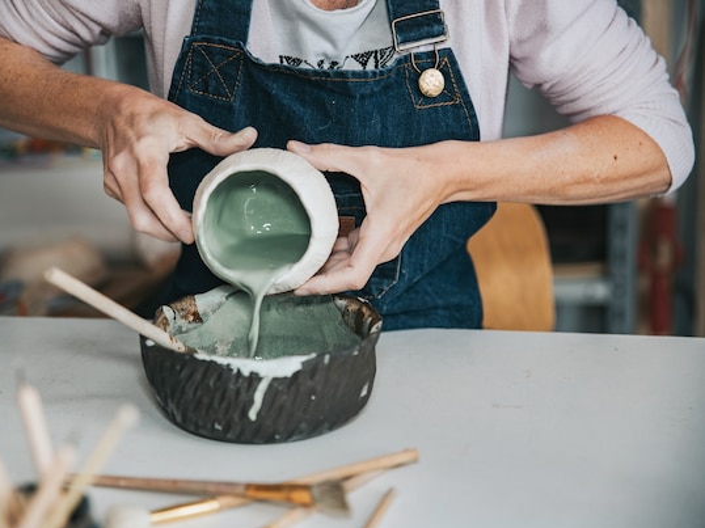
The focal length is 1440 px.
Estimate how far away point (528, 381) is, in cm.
115.7
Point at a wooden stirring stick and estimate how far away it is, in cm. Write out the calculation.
Position in the image: (114, 309)
Endpoints: (46, 271), (191, 353)
Apparent span = sqrt((191 - 46)^2 + (353 - 271)^2) = 167 px
True span: about 11.9 cm
Depth = focal length * true span / apparent span = 1440 * 11.9 / 167 = 102.6 cm
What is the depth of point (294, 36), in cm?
130.6
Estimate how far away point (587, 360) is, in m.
1.195
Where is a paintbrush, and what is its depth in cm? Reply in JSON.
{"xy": [226, 502], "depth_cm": 97.0}
